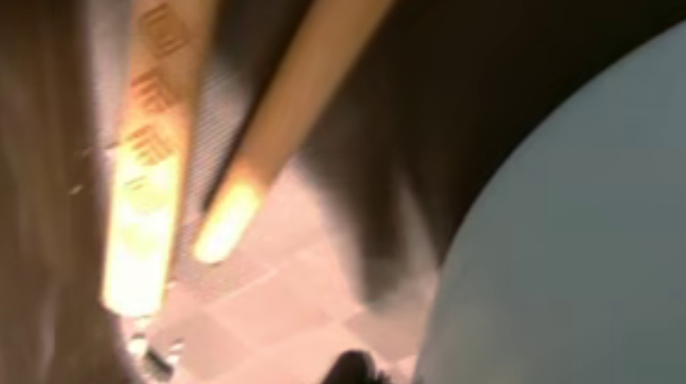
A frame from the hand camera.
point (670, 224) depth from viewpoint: 6 cm
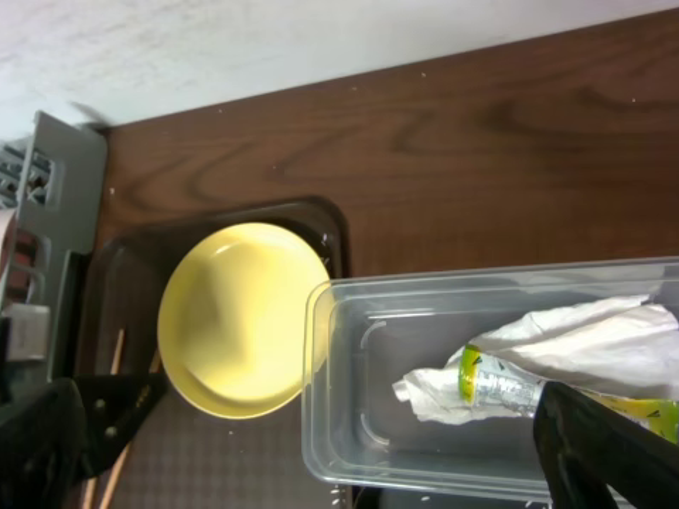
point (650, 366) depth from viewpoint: 33 cm
